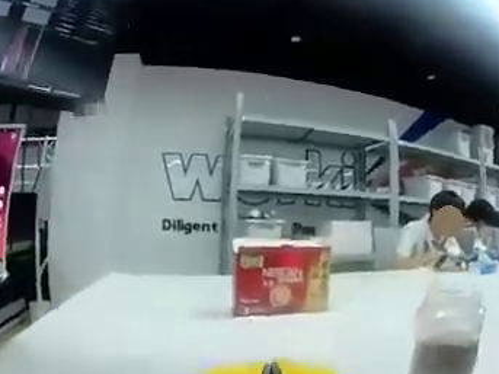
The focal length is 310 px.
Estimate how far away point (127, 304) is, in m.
0.725
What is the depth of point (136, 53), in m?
2.398
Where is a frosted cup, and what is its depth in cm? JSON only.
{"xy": [451, 315], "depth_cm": 24.6}
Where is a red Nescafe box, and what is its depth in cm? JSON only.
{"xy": [280, 275], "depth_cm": 73.1}
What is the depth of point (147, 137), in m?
2.627
